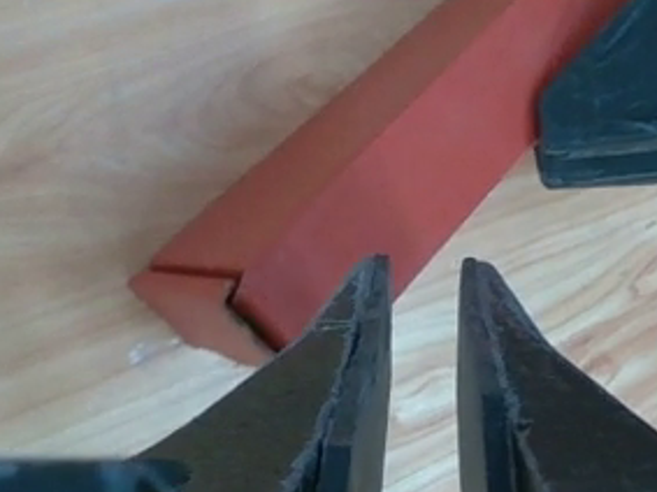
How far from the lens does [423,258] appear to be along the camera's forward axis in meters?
0.188

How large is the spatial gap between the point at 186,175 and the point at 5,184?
4.3cm

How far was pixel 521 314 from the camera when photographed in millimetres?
120

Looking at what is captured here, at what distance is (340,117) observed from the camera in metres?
0.233

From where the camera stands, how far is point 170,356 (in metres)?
0.257

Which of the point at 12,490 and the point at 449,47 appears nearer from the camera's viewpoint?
the point at 12,490

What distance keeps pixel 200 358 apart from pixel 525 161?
0.112 metres

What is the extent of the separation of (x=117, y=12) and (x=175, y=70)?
20mm

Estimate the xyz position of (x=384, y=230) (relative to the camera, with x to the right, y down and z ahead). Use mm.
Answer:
(11, -3, 186)

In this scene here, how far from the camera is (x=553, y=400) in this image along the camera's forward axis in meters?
0.093

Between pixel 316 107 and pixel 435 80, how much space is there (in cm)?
8.2

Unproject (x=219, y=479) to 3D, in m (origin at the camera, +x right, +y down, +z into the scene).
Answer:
(-0.008, 0.017, 0.075)

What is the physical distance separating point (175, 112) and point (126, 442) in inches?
3.22

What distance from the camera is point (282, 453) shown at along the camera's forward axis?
8.1cm

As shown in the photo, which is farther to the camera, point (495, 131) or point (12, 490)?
point (495, 131)

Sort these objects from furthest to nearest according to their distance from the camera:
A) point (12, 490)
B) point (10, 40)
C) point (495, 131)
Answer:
point (10, 40) > point (495, 131) > point (12, 490)

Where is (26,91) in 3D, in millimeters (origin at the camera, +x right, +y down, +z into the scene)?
(-71, -37, 244)

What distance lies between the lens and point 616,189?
31.0cm

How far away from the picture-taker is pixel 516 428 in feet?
0.282

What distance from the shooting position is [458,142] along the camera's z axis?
192 millimetres

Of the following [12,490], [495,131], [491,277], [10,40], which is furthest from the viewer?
[10,40]

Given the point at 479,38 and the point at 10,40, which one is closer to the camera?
the point at 479,38

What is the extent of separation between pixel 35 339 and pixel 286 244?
0.307 ft
